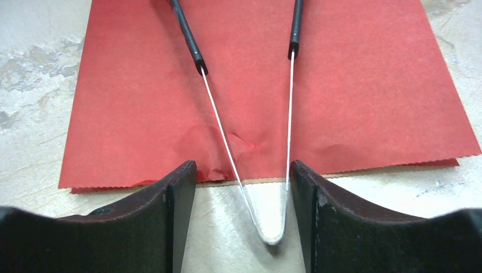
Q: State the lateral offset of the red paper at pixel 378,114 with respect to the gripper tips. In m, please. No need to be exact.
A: Right by 0.09 m
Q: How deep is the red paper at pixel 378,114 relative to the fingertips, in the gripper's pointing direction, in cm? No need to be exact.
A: 3 cm
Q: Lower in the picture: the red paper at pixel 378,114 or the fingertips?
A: The fingertips
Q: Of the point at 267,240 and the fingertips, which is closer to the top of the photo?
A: The fingertips
